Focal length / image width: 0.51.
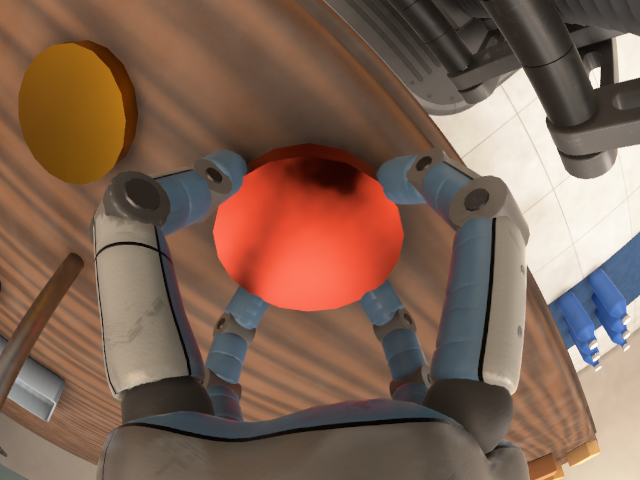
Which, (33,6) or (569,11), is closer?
(33,6)

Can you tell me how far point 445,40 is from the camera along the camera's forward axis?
325 millimetres

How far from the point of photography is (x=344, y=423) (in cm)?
3.1

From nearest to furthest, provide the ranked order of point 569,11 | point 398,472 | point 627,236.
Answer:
point 398,472 < point 569,11 < point 627,236

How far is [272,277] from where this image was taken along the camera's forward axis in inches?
5.01

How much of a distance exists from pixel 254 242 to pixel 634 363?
2.760 meters

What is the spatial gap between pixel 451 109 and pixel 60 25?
24.22 inches

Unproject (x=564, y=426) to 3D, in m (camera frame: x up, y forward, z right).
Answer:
(-0.310, 0.374, 0.406)

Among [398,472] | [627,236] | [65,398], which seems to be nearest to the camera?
[398,472]

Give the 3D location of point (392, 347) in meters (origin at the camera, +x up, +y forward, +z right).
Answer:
(-0.042, 0.121, 0.028)

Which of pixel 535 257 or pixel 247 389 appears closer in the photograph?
pixel 247 389

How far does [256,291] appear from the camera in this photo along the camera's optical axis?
13.2cm

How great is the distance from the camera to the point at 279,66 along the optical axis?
0.099 m

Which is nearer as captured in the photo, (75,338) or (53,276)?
(53,276)

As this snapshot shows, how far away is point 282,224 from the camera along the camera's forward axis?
0.369ft

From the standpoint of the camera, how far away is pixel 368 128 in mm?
113

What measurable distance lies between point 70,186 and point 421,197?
0.152 m

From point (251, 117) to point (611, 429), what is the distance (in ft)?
8.824

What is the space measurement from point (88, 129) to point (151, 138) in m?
0.027

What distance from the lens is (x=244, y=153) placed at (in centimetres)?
11.8

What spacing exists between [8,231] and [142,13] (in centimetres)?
15.8

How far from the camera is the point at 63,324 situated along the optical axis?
186mm

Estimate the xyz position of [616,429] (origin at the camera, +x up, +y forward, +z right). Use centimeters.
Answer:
(-127.9, 128.5, 200.2)
